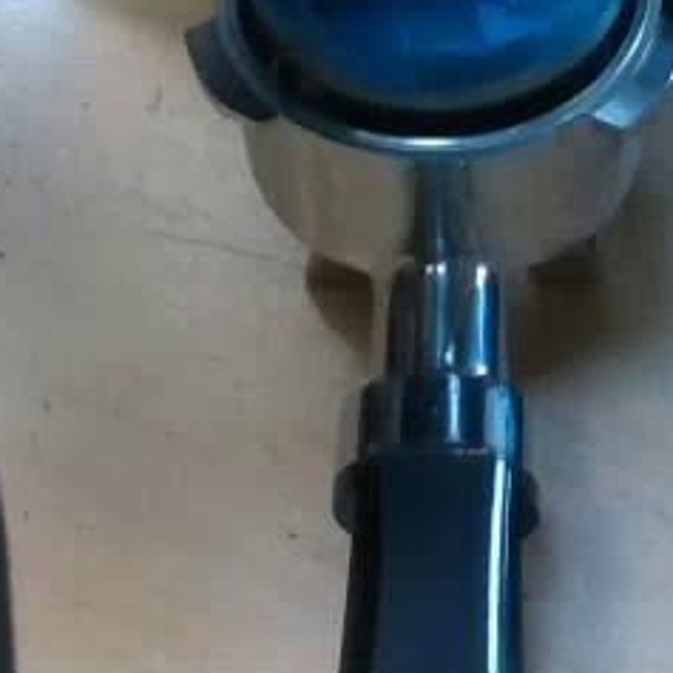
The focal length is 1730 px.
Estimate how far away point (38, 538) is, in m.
0.247
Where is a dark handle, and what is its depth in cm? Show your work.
Position in the image: (435, 518)
Edge pixels: (344, 636), (517, 641)
Apparent span = √((517 − 344)² + (641 − 636)²) = 173 px
Physical span ≈ 2.0 cm
Distance = focal length × physical span / apparent span = 1730 × 2.0 / 173 = 20.0 cm
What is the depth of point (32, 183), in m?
0.298
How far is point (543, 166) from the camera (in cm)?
21.8
